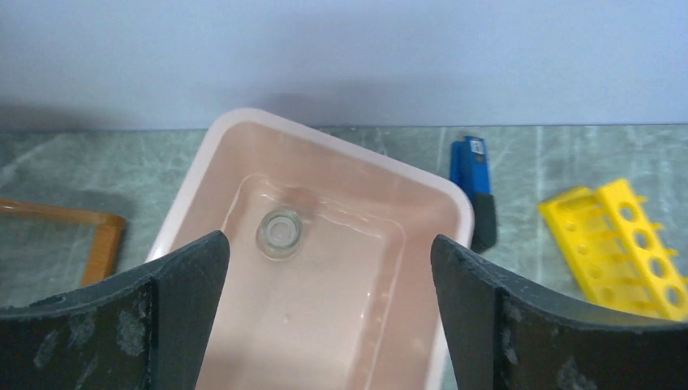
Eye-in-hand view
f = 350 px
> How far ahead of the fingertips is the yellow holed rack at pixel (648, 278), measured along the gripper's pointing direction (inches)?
Approx. 3.3 in
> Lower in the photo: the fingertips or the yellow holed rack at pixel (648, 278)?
The yellow holed rack at pixel (648, 278)
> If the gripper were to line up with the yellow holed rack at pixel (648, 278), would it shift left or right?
Right
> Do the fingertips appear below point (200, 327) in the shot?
No
